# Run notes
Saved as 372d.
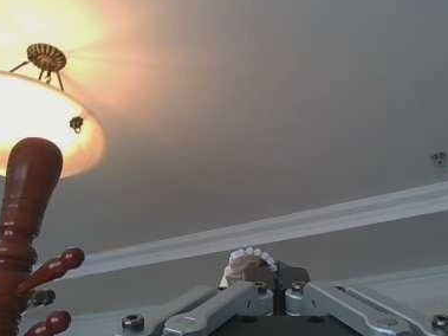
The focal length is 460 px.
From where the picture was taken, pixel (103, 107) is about 6.8 feet away.
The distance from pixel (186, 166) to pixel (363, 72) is 3.5 feet.
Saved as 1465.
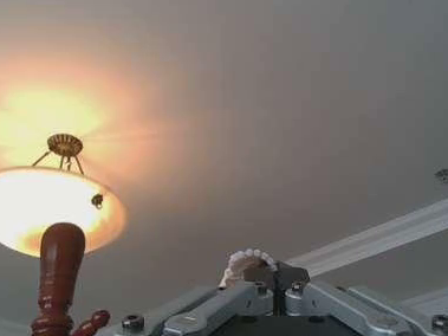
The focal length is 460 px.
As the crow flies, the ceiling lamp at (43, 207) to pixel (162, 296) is 6.2 feet.
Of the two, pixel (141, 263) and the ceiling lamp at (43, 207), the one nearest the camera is the ceiling lamp at (43, 207).
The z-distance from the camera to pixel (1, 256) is 9.2 feet.
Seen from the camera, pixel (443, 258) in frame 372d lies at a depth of 10.1 feet.
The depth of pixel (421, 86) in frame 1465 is 6.2 feet.
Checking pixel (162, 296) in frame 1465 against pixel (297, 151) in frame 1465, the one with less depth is pixel (297, 151) in frame 1465.
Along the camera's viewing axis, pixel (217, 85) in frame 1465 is 6.0 feet out.
